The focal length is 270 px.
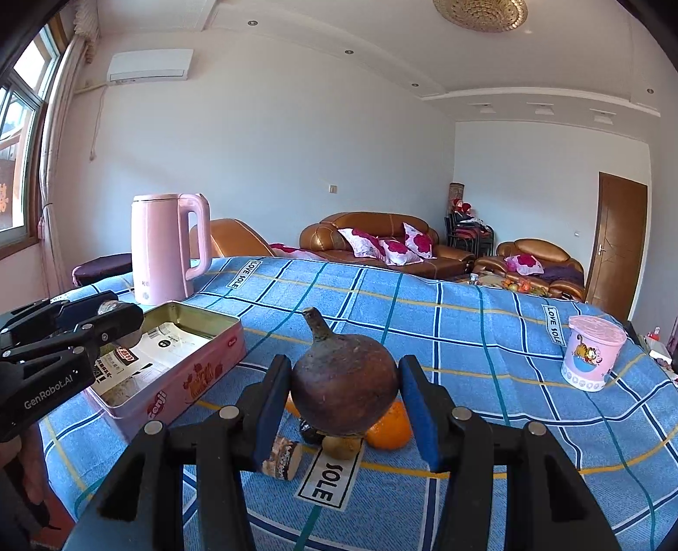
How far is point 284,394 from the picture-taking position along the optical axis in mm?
99

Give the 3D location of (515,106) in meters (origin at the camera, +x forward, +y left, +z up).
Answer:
(2.657, -2.509, 2.498)

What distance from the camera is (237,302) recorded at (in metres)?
0.457

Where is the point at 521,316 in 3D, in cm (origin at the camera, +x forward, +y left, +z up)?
(38.2, -31.6, -6.7)

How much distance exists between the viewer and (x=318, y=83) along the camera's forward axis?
95.07 inches

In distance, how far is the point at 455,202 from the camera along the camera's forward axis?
12.648 ft

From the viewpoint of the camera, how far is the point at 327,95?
8.305ft

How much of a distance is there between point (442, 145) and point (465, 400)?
4.594 metres

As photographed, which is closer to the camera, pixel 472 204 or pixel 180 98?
pixel 180 98

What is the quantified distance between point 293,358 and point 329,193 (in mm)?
2752

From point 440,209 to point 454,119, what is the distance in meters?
1.781

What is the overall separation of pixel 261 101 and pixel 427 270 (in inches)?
94.08

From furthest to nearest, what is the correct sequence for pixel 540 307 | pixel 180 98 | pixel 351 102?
pixel 351 102 → pixel 180 98 → pixel 540 307

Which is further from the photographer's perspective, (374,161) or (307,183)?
(374,161)

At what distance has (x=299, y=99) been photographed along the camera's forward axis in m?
2.358

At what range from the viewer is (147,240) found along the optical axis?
1.341 ft

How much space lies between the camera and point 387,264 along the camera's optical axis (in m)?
2.391

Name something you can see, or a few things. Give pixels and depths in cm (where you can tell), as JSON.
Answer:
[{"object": "tin box", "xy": [187, 384], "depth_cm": 21.2}, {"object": "pink cup", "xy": [594, 353]}, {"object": "dark brown round fruit", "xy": [344, 384], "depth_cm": 9.6}]
